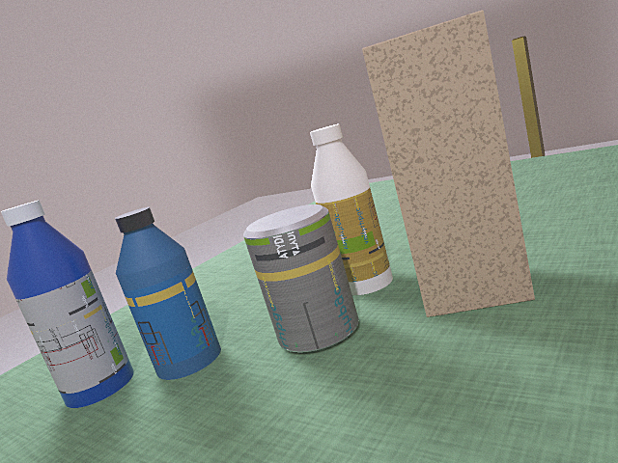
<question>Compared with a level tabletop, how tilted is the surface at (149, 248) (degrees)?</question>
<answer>58</answer>
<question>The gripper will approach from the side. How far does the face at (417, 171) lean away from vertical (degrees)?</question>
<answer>0</answer>
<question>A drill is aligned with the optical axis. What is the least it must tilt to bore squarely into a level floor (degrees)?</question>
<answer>76</answer>
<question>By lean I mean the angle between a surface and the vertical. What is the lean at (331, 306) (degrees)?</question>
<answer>0</answer>
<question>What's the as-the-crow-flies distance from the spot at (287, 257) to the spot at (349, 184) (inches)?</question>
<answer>4.7</answer>
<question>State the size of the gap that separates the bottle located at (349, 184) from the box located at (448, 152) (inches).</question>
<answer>1.6</answer>
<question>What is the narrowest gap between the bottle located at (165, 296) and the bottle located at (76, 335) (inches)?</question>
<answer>1.0</answer>
